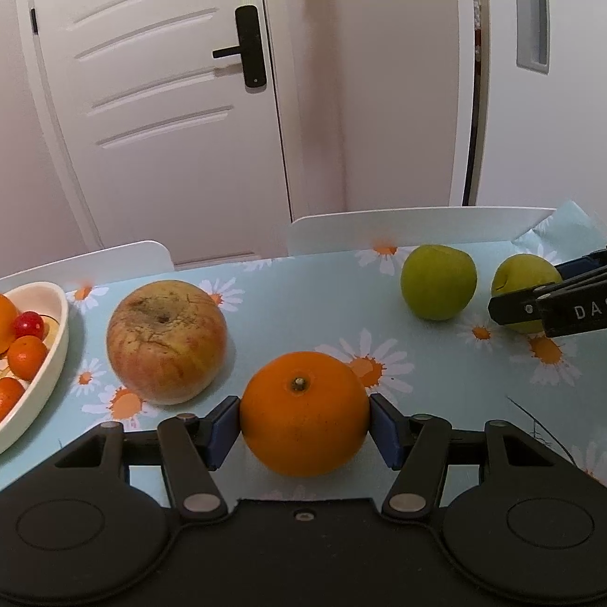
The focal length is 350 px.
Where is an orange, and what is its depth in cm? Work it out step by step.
Position in the image: (305, 405)
Endpoints: (240, 422), (368, 406)
Span in the image = √((368 - 240)² + (422 - 406)²) = 129 px
Physical span ≈ 5.1 cm
Depth = focal length × physical span / span in the image = 350 × 5.1 / 129 = 13.8 cm
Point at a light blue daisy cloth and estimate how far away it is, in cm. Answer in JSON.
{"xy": [482, 361], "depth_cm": 20.2}
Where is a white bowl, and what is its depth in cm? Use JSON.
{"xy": [46, 298], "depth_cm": 25.7}
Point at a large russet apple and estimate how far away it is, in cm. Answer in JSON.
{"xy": [168, 331], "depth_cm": 16.7}
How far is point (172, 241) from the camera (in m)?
1.224
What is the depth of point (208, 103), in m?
0.889
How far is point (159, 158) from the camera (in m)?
0.995
